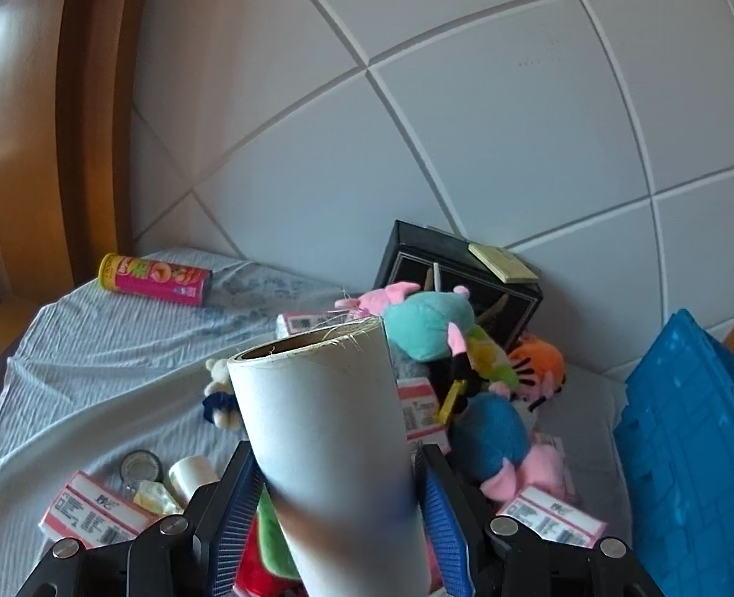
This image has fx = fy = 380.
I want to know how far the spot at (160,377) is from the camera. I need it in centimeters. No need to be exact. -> 49 centimeters
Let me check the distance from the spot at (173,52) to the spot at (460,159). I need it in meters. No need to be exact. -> 0.59 meters
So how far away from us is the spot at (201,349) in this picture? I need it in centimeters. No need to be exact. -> 56 centimeters
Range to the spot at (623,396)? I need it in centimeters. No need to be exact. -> 79 centimeters
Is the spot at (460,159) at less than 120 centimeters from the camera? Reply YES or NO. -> YES
